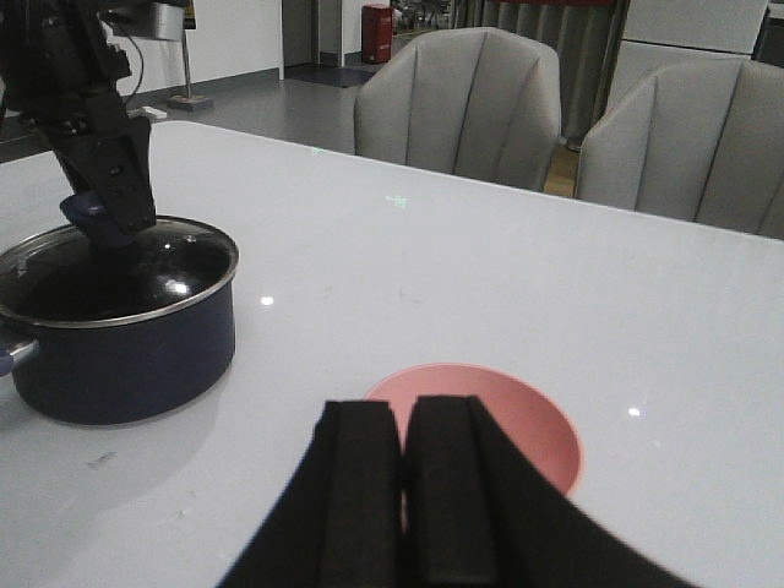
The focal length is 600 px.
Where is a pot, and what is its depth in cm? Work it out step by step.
Pixel: (118, 336)
Edge pixels: (119, 250), (119, 423)
Apparent span = 423 - 250 = 173 px
True span ≈ 12.1 cm
Depth = focal length · true span / apparent span = 600 · 12.1 / 173 = 42.0 cm
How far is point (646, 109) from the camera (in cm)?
118.9
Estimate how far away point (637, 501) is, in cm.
39.2
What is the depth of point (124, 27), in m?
0.403
